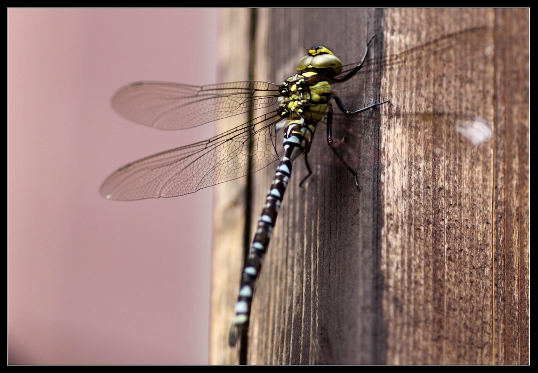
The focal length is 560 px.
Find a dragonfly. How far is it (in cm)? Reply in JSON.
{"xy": [253, 137], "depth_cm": 12.5}
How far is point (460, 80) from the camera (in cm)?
10.5
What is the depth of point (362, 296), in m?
0.09
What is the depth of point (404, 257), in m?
0.09
